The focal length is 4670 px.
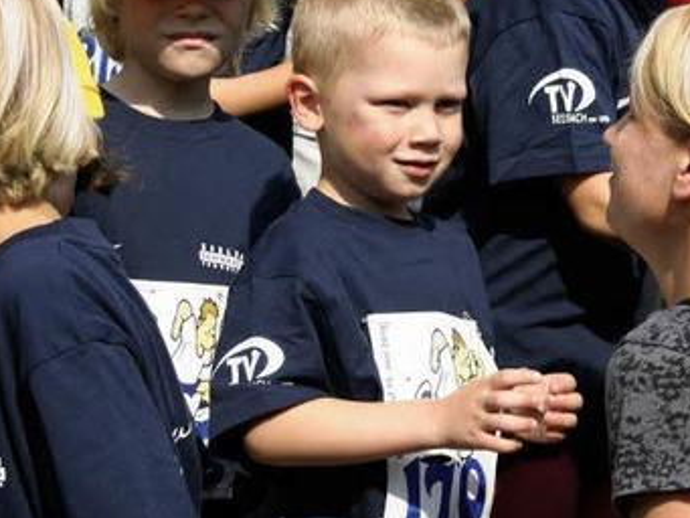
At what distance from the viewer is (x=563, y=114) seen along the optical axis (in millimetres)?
8920

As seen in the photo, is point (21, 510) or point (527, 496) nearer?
point (21, 510)

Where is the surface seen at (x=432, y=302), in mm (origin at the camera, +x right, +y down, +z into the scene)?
(152, 76, 8156)

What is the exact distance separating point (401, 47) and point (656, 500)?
2.47 m

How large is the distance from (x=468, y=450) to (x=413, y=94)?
0.88 meters

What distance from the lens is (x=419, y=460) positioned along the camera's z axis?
7.94m

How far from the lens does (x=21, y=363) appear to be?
6421mm

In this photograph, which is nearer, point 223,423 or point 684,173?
point 684,173

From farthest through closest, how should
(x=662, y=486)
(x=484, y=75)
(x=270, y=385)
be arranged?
(x=484, y=75) > (x=270, y=385) > (x=662, y=486)

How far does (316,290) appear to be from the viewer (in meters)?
7.90

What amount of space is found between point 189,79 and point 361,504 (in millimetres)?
1374

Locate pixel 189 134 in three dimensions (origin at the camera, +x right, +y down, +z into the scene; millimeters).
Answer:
(-296, -237, 8884)

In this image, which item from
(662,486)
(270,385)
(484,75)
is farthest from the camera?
(484,75)

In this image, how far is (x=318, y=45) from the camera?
333 inches

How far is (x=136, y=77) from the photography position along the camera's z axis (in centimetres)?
907

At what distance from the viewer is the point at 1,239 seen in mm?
6734

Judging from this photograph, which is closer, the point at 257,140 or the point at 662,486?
the point at 662,486

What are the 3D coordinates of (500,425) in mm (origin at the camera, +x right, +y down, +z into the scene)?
(235, 252, 7041)

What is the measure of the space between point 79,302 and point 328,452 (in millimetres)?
1266

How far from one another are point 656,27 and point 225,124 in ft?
8.50

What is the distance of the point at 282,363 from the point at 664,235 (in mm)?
1314

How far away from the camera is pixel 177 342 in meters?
8.48

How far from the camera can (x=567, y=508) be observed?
9199 mm
